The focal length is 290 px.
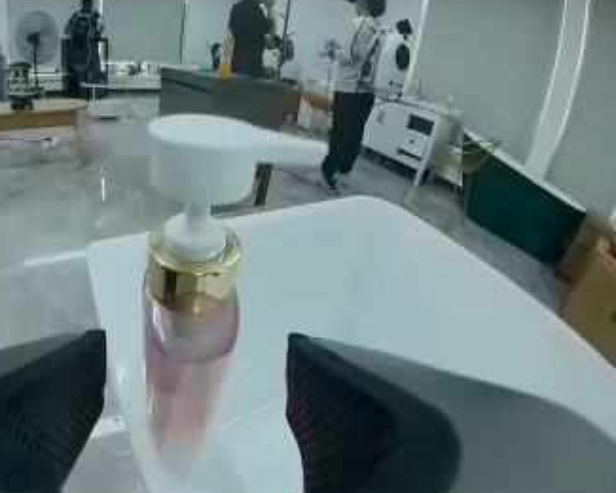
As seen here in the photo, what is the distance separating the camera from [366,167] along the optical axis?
128.46 inches

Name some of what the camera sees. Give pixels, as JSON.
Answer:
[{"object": "gold collar", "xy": [194, 272]}, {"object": "bottle", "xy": [194, 346]}]

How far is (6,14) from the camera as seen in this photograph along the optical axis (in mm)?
1747

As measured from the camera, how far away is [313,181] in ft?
8.225

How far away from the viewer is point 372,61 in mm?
1747

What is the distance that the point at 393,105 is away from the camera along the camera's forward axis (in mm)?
3062

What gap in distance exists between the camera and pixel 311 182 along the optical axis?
2.475 meters

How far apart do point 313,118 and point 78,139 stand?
3318 millimetres

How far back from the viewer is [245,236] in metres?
0.514

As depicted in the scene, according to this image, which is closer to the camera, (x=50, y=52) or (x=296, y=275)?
(x=296, y=275)

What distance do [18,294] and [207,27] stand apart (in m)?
5.881

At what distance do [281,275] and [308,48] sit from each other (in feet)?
14.953

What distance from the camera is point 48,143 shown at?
1.701m

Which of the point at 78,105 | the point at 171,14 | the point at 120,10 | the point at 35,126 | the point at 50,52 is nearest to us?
the point at 35,126

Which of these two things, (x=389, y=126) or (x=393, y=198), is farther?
(x=389, y=126)

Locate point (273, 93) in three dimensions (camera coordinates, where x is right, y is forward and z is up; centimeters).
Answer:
(-13.9, 140.2, 80.5)

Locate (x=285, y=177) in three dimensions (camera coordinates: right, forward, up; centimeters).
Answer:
(-17.4, 241.0, 57.8)

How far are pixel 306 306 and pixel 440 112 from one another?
2898mm
